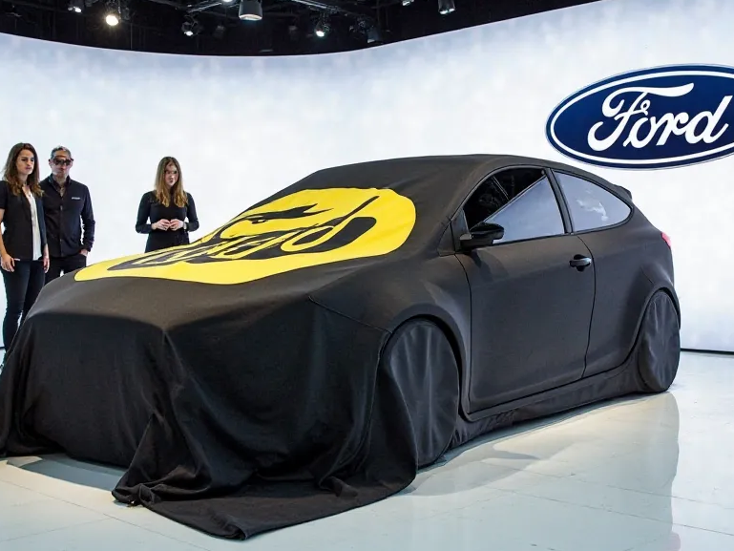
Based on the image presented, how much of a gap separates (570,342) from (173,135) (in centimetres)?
606

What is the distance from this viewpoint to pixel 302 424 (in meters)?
3.20

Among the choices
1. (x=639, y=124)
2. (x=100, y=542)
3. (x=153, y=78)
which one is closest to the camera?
(x=100, y=542)

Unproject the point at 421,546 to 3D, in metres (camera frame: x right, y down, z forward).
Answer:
(0.16, 0.81, 2.69)

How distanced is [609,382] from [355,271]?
2056 millimetres

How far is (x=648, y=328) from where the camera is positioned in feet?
16.3

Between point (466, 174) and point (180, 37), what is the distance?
249 inches

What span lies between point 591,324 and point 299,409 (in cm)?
192

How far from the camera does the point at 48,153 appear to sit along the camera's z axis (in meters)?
8.41

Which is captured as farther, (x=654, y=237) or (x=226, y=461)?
(x=654, y=237)

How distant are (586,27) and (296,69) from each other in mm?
3260

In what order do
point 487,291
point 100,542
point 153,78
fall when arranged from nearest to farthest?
point 100,542
point 487,291
point 153,78

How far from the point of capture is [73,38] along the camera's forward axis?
8.84 m

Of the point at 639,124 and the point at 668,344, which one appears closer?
the point at 668,344

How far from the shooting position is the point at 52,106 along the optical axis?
27.8 ft

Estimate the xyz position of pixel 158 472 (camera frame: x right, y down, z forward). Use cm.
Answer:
(-73, 69, 316)

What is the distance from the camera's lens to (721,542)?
2733mm

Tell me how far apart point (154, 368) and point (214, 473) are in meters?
0.43

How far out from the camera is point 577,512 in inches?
119

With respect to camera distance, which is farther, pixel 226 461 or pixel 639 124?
pixel 639 124

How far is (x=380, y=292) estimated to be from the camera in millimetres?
3363

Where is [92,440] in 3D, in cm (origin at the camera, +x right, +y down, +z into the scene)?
(-110, 66, 359)

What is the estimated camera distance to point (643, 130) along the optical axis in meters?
7.53
